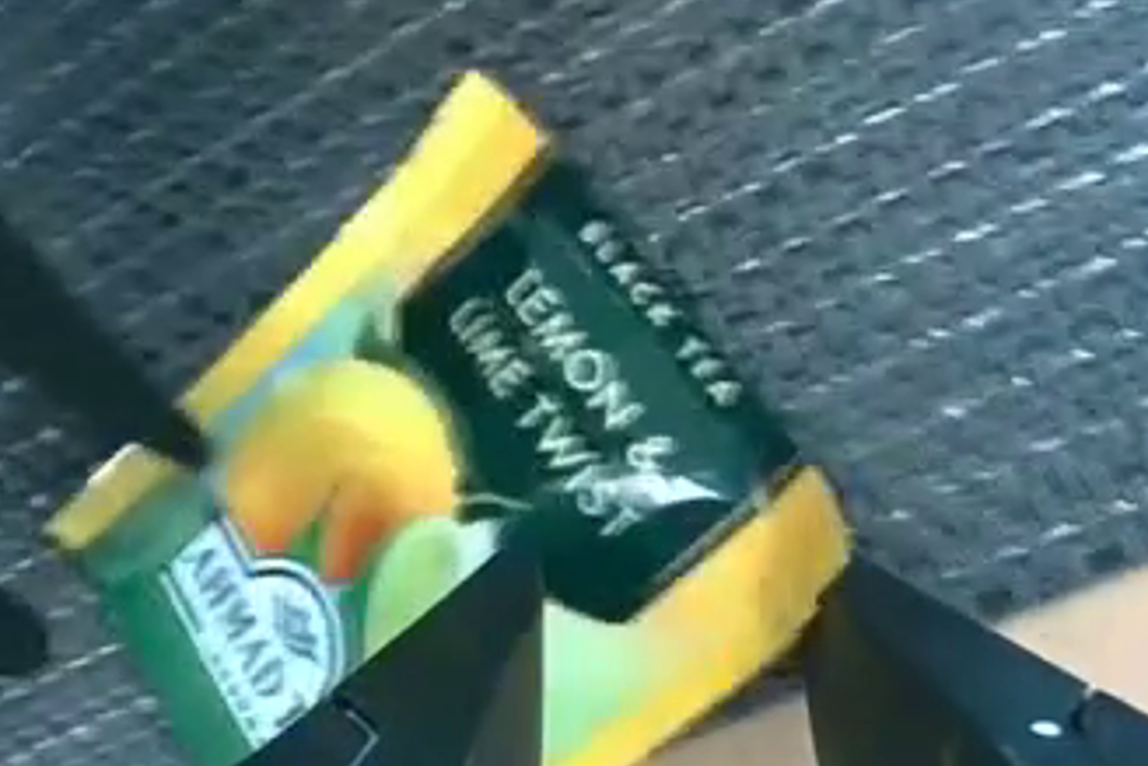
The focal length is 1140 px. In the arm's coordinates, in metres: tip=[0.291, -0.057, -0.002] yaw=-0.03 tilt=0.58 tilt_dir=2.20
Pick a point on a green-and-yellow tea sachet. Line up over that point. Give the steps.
Green-and-yellow tea sachet: pixel (435, 526)
Where the gripper would land: (701, 609)
Error right in the picture ~ -0.028 m
Error up in the picture ~ 0.008 m
Picture right, in the arm's axes = (cos(yaw), sin(yaw)) = (cos(-0.03), sin(-0.03)) = (1.000, -0.030)
Picture up, in the arm's axes = (-sin(yaw), cos(yaw)) = (0.030, 1.000)
Move = error right * picture right + error up * picture up = -0.028 * (1.000, -0.030) + 0.008 * (0.030, 1.000) = (-0.028, 0.009) m
New position = tip + move = (0.291, -0.057) + (-0.028, 0.009) = (0.263, -0.048) m
Distance to move = sqrt((-0.028)**2 + 0.009**2) = 0.029 m
Lined up already (within 0.02 m)? 0.029 >= 0.02, so no
